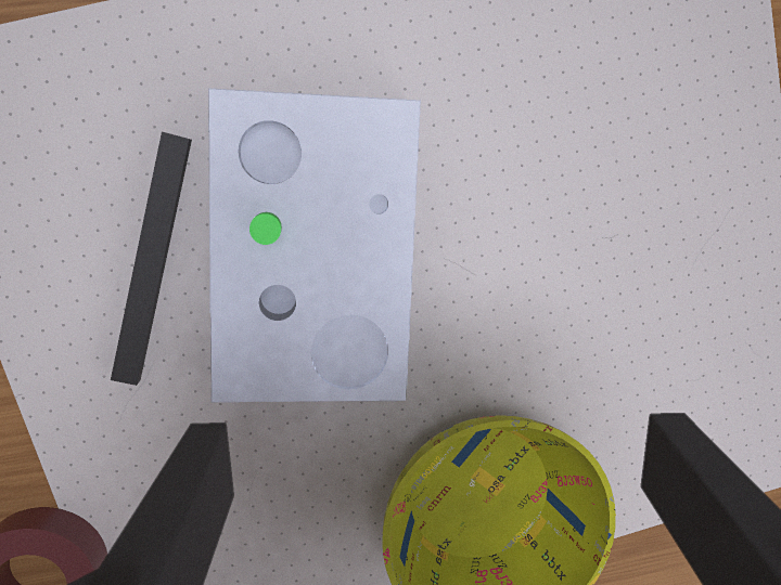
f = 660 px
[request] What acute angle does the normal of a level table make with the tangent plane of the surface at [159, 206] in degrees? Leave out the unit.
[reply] 90
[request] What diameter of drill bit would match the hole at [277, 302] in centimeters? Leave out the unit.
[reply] 1.6
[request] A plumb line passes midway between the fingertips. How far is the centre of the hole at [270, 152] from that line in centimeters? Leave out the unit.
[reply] 7.3
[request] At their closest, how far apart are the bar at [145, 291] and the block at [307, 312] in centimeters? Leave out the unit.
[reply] 1.0
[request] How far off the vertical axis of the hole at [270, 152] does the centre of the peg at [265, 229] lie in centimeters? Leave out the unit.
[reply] 3.1
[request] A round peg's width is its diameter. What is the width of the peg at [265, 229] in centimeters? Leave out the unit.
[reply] 1.3
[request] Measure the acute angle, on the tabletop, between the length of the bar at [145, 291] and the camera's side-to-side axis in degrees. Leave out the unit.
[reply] 75
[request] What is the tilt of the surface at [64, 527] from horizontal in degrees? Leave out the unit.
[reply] 90
